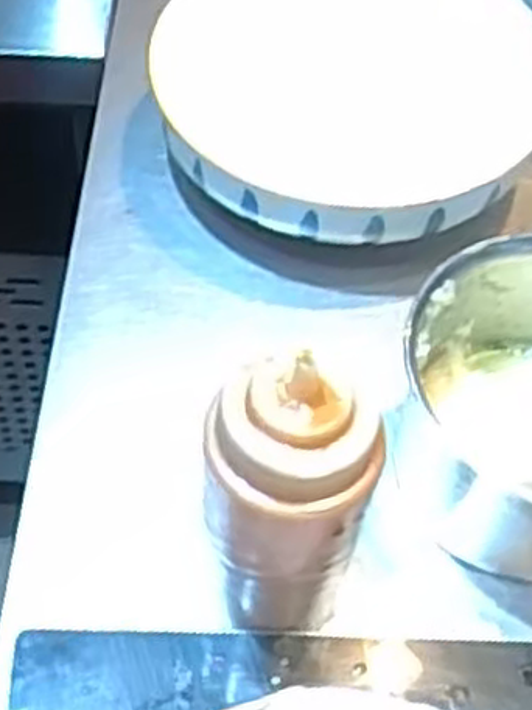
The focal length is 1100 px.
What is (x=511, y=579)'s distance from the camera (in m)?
0.530

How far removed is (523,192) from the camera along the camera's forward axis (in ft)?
2.240

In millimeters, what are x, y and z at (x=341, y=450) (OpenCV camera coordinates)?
(25, 33, 378)

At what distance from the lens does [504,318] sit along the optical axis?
0.563 metres

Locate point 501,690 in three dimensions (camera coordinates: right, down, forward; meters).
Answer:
(0.099, 0.141, 0.473)

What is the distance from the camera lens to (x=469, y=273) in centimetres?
52.7

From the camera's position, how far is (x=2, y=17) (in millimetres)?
749

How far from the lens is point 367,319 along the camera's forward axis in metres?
0.617

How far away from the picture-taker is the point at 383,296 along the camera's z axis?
2.034 ft

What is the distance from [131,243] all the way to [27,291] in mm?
338

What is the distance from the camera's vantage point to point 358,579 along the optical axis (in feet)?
1.800

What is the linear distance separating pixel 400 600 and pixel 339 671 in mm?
81

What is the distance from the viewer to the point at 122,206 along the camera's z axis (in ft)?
2.130

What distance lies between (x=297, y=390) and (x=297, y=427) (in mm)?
13

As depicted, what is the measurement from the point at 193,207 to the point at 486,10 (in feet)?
0.689

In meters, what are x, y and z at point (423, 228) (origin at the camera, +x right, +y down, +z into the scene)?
(0.083, -0.068, 0.595)

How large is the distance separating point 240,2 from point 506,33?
0.160 meters

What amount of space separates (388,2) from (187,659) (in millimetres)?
416
